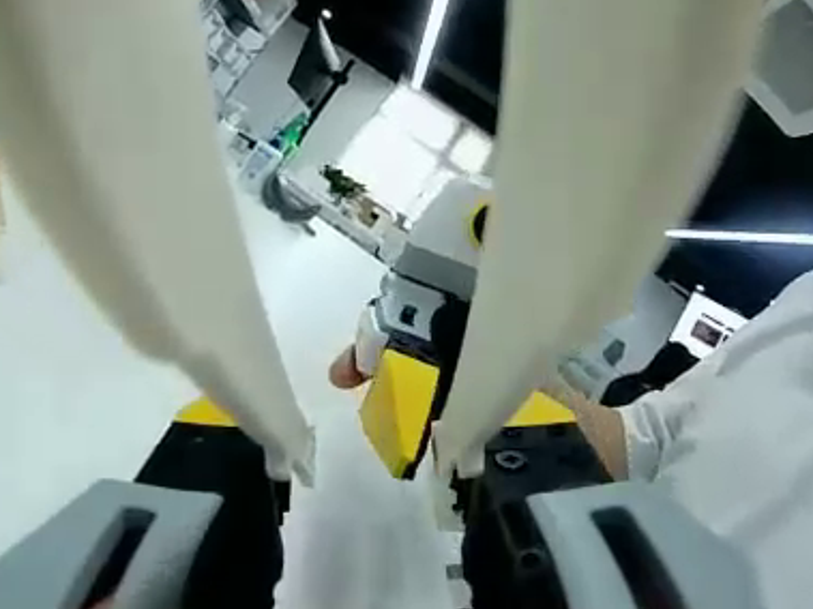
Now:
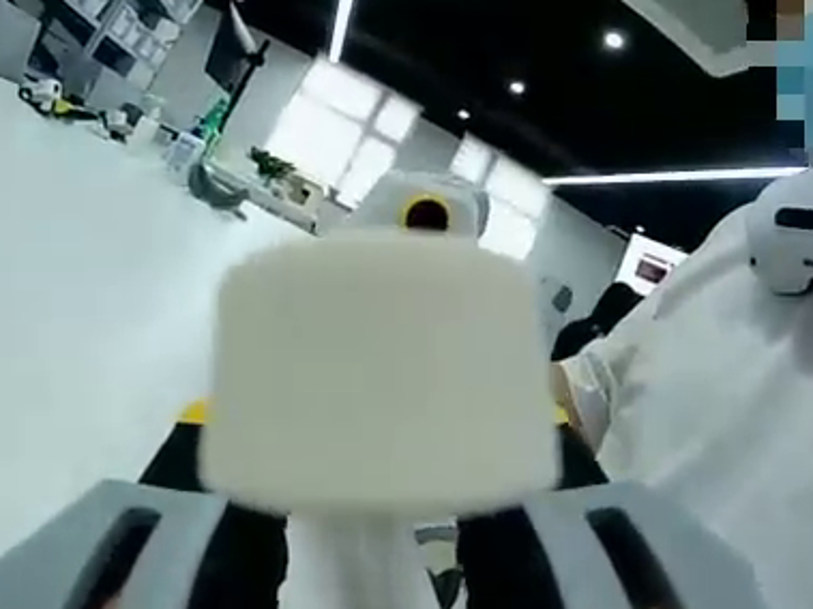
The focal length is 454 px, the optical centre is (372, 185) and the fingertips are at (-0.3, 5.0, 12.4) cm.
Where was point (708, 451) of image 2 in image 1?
[755, 516]
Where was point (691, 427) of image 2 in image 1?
[740, 491]
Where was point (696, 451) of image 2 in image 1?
[742, 515]
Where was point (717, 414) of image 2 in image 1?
[768, 480]
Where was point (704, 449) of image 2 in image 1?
[751, 514]
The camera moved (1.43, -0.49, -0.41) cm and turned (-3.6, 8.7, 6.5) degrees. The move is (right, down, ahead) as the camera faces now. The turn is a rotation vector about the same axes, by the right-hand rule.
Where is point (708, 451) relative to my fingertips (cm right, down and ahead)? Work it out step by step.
Same point in image 1: (755, 516)
Lens distortion: too large to triangulate
Depth by eye: about 19.1 cm
Right of the camera: about 21.5 cm
Down from the camera: about 17.0 cm
Offset = (right, down, depth) - fingertips = (21.5, 17.0, 19.1) - (-0.3, 5.0, 12.4) = (21.8, 12.0, 6.7) cm
If I closed now, would that point be between the fingertips? no
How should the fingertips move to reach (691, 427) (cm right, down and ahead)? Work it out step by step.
Same point in image 1: (740, 491)
Lens distortion: too large to triangulate
Depth by eye: about 21.9 cm
Right of the camera: about 21.8 cm
Down from the camera: about 16.6 cm
Offset = (right, down, depth) - fingertips = (21.8, 16.6, 21.9) - (-0.3, 5.0, 12.4) = (22.1, 11.6, 9.5) cm
If I closed now, would that point be between the fingertips? no
